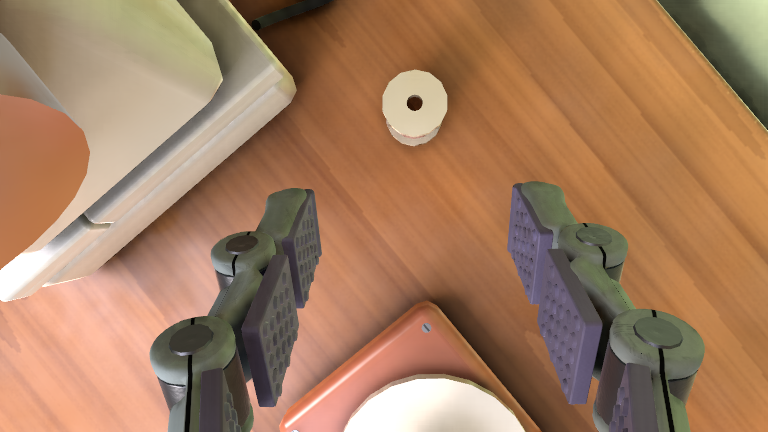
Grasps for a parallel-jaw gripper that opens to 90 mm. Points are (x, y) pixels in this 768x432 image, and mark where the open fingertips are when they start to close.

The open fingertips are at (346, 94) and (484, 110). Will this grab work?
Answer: Yes

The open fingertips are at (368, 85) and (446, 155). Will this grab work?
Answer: Yes

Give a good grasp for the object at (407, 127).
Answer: [[365, 112], [462, 115]]

